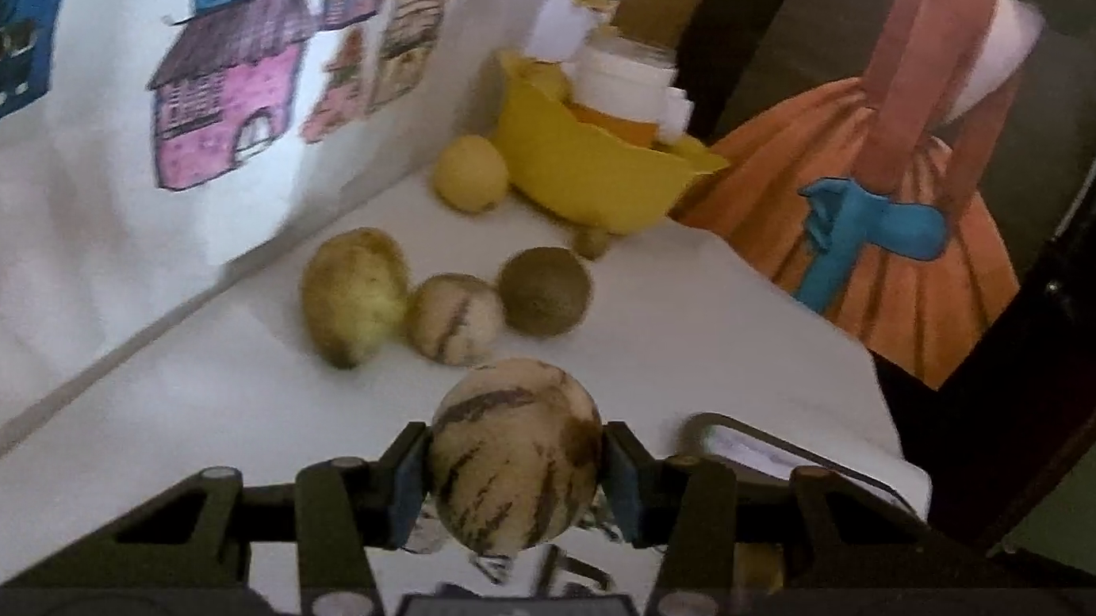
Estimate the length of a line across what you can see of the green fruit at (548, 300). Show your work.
Actual size ~ 5.1 cm
Edges: (535, 248), (557, 334)
Size in pixels = sqrt((557 - 535)**2 + (334 - 248)**2) = 89 px
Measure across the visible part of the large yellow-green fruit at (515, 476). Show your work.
Actual size ~ 5.0 cm
Edges: (515, 359), (515, 554)
Size in pixels = 554 - 359 = 195 px
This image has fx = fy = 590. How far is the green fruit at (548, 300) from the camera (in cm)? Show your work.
Depth = focal length * actual size / size in pixels = 590 * 5.1 / 89 = 33.8 cm
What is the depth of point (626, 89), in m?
0.444
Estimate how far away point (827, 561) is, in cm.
6.3
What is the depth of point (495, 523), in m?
0.134
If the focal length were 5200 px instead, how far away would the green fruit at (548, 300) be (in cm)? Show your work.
Depth = focal length * actual size / size in pixels = 5200 * 5.1 / 89 = 298.0 cm
